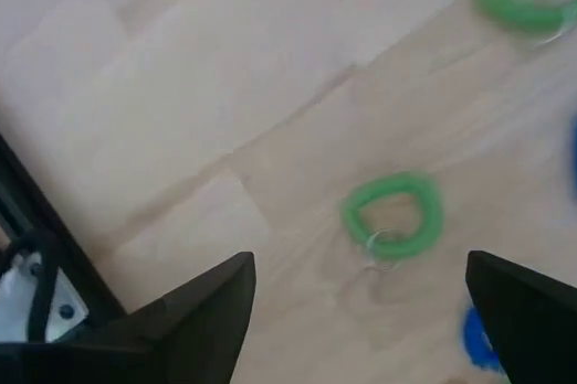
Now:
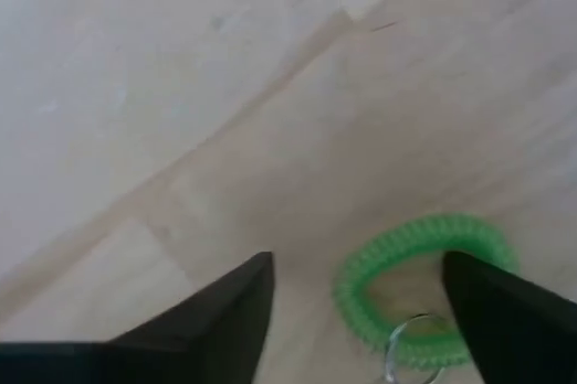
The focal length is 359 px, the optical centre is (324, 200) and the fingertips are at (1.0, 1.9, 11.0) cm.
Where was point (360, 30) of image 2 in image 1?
[364, 74]
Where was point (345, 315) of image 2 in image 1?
[346, 227]
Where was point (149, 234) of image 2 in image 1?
[237, 179]
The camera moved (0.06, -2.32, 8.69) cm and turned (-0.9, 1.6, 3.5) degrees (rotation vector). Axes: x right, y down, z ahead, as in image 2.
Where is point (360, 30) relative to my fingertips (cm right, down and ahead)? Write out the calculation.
In image 1: (364, 74)
Lens distortion: small
With the camera's turn undone = (364, 74) rotated by (0.9, -1.6, -3.5) degrees = (346, 66)
Shift in y = 66 - 30 = 36 px
Pixels from centre = 66 - 200 = -134 px
Depth = (focal length · move down - pixels from centre · move ahead) / shift = (359 · (-2.32) - (-134) · 8.69) / 36 = (-832.88 - (-1164.46)) / 36 = 331.58 / 36 = 9.2 cm
Right of the camera = (x - centre x) · depth / focal length = (360 - 324) · 9.2 / 359 = 0.9 cm
Down from the camera = (y - centre y) · depth / focal length = (30 - 200) · 9.2 / 359 = -4.4 cm
Offset = (right, down, depth) - fingertips = (0.9, -4.4, 9.2) - (1.0, 1.9, 11.0) = (-0.1, -6.3, -1.8) cm
Would the fingertips close on that exact spot? no
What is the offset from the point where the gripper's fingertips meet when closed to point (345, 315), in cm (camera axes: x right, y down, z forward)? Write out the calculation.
In image 1: (346, 227)
Lens distortion: small
With the camera's turn undone = (346, 227) rotated by (0.9, -1.6, -3.5) degrees = (337, 220)
Shift in y = 220 - 315 = -95 px
Pixels from centre = 220 - 200 = 20 px
Depth = (focal length · move down - pixels from centre · move ahead) / shift = (359 · (-2.32) - 20 · 8.69) / (-95) = (-832.88 - 173.8) / (-95) = -1006.68 / (-95) = 10.6 cm
Right of the camera = (x - centre x) · depth / focal length = (345 - 324) · 10.6 / 359 = 0.6 cm
Down from the camera = (y - centre y) · depth / focal length = (315 - 200) · 10.6 / 359 = 3.4 cm
Offset = (right, down, depth) - fingertips = (0.6, 3.4, 10.6) - (1.0, 1.9, 11.0) = (-0.4, 1.5, -0.4) cm
Would the fingertips close on that exact spot? maybe
